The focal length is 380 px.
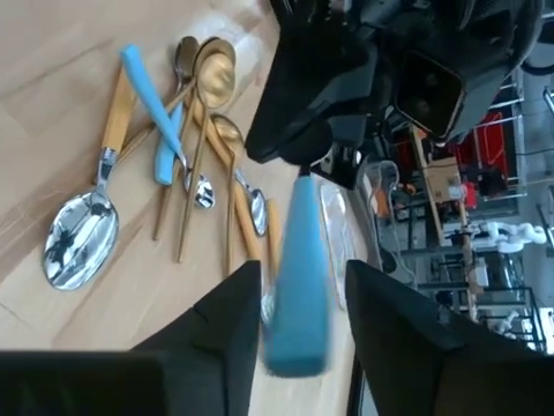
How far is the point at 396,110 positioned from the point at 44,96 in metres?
0.228

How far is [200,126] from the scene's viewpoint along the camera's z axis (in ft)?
1.171

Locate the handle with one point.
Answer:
(297,272)

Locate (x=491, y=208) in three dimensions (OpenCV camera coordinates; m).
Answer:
(2.458, 0.007, 4.329)

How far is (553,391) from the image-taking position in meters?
0.039

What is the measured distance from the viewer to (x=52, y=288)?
0.215 m

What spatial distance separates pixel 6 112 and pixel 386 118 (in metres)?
0.232

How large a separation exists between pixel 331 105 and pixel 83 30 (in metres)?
0.188

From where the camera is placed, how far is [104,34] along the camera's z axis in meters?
0.278

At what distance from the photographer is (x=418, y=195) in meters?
3.574

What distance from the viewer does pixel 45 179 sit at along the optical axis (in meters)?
0.221

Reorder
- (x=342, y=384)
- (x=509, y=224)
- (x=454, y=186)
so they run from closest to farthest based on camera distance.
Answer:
(x=342, y=384) < (x=454, y=186) < (x=509, y=224)

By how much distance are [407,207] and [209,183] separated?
3709mm

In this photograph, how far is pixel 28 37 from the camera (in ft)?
0.736

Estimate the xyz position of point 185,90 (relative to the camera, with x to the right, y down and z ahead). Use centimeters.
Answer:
(-8.3, -10.6, 33.5)

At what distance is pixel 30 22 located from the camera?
0.227 meters

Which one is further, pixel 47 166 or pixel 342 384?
pixel 342 384

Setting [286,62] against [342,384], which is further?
[342,384]
